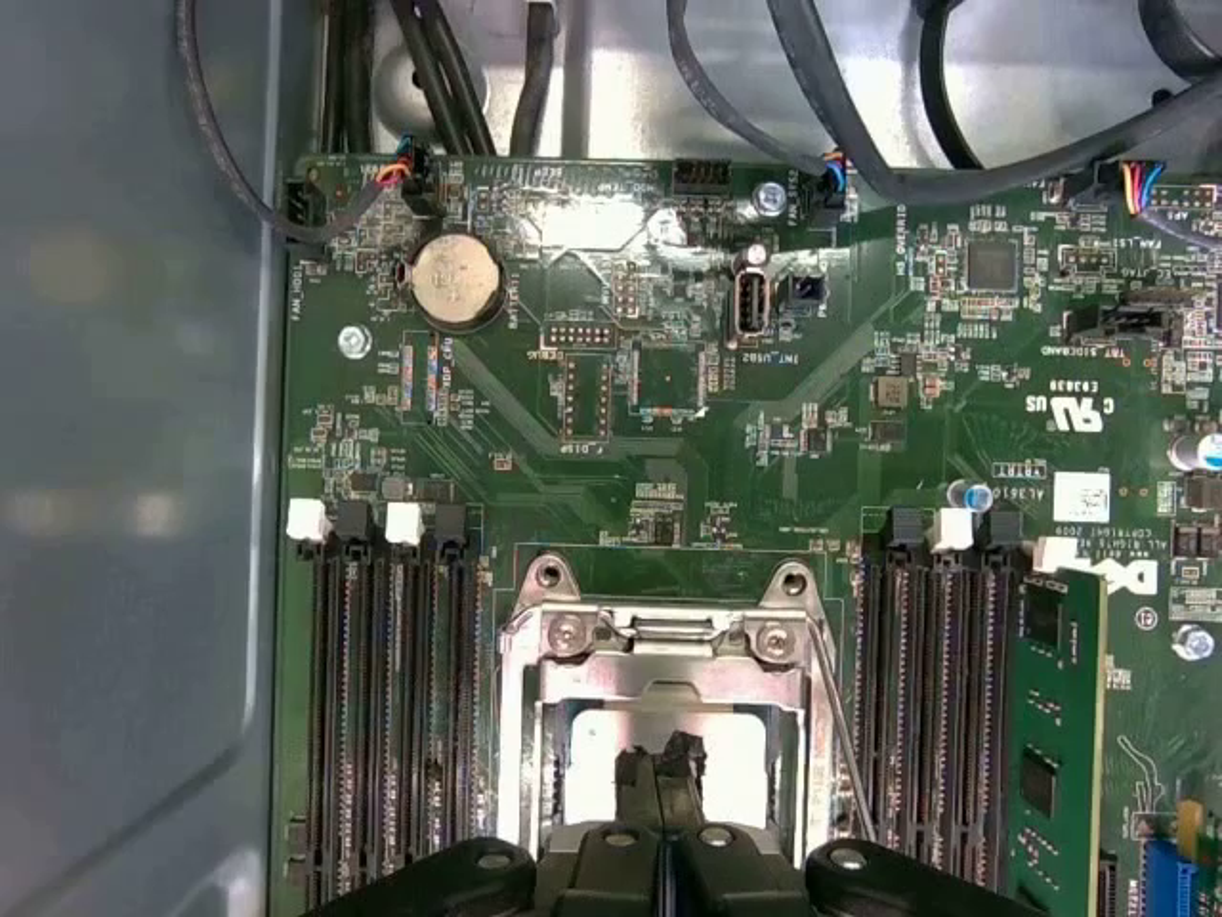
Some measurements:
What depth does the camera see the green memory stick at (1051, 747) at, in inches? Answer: 6.1 in
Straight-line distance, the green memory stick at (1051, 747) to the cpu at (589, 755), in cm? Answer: 9.6 cm
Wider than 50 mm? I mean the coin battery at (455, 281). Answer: no
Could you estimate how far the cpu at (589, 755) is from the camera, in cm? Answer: 16.5 cm
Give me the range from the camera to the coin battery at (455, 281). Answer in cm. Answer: 16.9 cm
